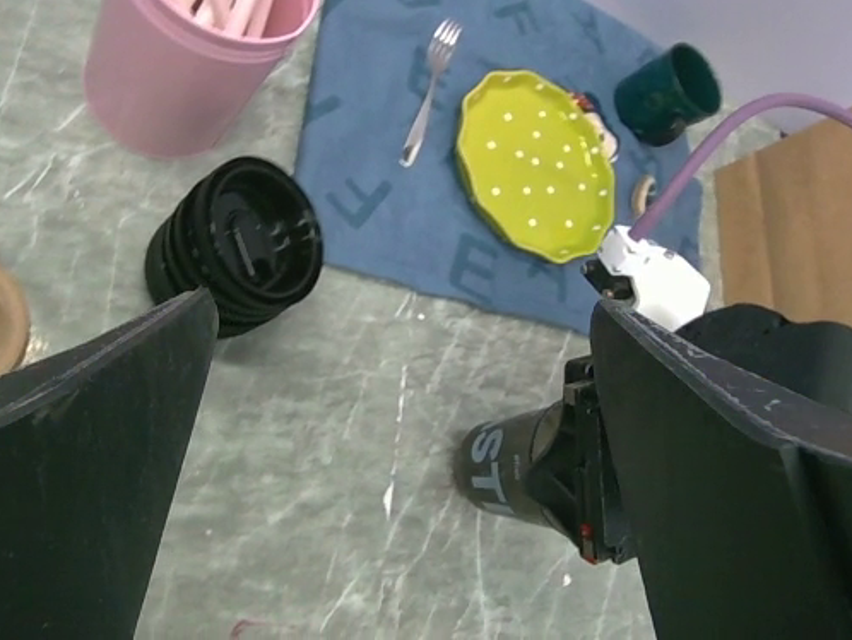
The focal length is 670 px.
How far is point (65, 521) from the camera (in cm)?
9.0
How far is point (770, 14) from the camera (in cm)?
80.5
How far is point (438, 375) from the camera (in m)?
0.532
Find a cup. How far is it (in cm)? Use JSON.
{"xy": [671, 93], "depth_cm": 71.1}
